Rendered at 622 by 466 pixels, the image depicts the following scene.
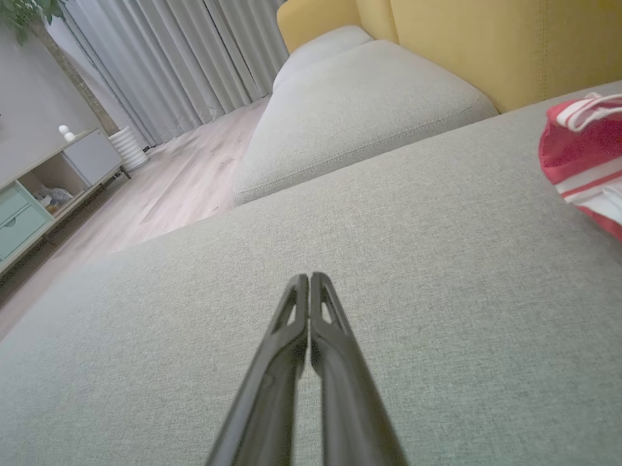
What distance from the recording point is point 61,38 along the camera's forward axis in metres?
3.165

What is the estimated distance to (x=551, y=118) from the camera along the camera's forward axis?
7.38 inches

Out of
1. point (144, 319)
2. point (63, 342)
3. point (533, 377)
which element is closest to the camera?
point (533, 377)

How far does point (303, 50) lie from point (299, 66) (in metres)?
0.554

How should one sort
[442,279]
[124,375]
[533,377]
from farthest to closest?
1. [124,375]
2. [442,279]
3. [533,377]

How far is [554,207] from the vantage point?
0.817ft

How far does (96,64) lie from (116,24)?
1.568ft

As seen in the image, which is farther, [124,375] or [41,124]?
[41,124]

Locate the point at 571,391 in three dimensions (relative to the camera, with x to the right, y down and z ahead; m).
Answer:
(0.133, 0.081, 0.155)

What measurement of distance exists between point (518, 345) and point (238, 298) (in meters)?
0.225

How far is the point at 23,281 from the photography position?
187.2 centimetres

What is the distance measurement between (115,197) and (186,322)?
8.984 feet

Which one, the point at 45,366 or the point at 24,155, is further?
the point at 24,155

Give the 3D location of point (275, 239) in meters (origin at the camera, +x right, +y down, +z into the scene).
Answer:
(-0.040, 0.008, 0.357)

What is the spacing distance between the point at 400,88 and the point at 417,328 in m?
0.634

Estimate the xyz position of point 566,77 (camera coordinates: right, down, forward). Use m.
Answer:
(0.385, -0.234, 0.492)

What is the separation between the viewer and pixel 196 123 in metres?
3.773

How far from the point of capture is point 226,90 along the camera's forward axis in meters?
3.582

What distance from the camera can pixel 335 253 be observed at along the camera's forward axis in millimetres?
298

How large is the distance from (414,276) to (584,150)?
0.428ft

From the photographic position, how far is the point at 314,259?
0.303m

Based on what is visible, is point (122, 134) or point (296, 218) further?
point (122, 134)

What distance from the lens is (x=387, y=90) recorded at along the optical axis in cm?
73.4
